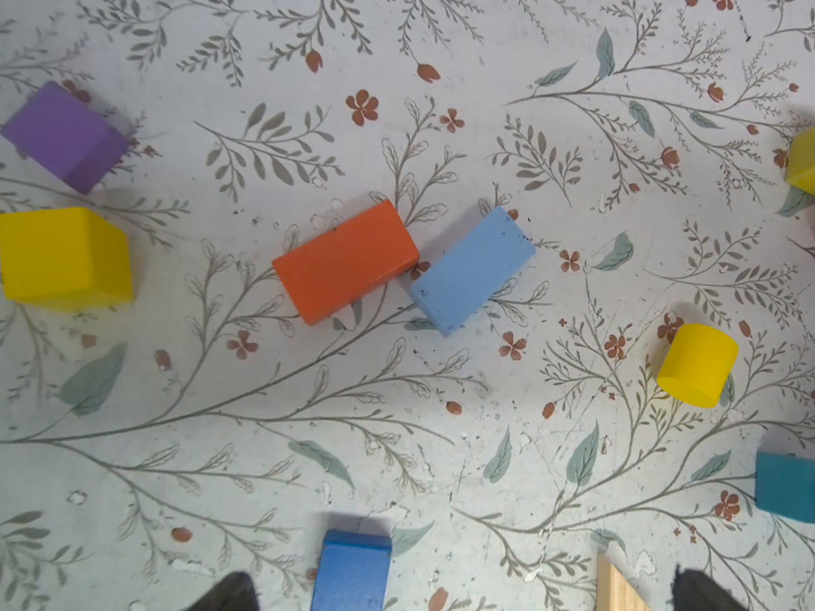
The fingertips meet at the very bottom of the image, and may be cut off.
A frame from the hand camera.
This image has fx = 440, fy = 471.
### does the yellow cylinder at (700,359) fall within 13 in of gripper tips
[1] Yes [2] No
[1] Yes

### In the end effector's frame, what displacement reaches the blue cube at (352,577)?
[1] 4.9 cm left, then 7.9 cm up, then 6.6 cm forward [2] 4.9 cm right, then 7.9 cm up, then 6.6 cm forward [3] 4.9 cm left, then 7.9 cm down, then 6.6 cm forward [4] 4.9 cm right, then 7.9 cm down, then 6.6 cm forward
[3] 4.9 cm left, then 7.9 cm down, then 6.6 cm forward

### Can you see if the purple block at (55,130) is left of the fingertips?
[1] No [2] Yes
[2] Yes

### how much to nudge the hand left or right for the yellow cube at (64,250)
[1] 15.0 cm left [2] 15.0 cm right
[1] 15.0 cm left

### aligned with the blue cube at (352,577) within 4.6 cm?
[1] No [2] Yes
[1] No

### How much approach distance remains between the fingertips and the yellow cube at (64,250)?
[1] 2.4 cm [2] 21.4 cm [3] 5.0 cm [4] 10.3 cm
[4] 10.3 cm

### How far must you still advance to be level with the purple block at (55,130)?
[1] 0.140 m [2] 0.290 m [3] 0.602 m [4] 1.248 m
[1] 0.140 m

